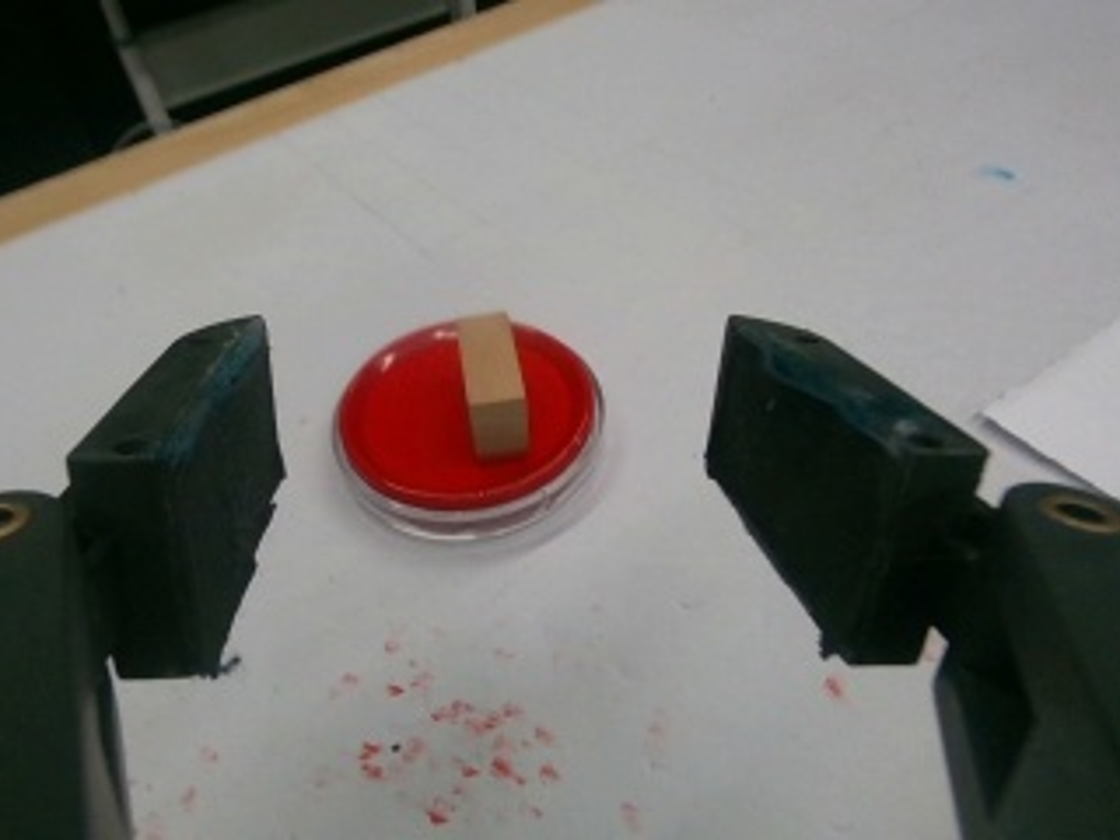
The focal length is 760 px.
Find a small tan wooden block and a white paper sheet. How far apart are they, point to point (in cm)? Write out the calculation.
Small tan wooden block: pixel (488, 344), depth: about 20.7 cm
White paper sheet: pixel (1100, 411), depth: about 21.1 cm
Offset in the image plane: about 17.3 cm
Depth offset = 21.1 - 20.7 = 0.4 cm
Straight-line distance = sqrt(offset in the image plane^2 + depth offset^2) = sqrt(17.3^2 + 0.4^2) = 17.3 cm
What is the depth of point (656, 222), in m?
0.302
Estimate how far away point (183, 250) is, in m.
0.335
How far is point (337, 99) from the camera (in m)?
0.453
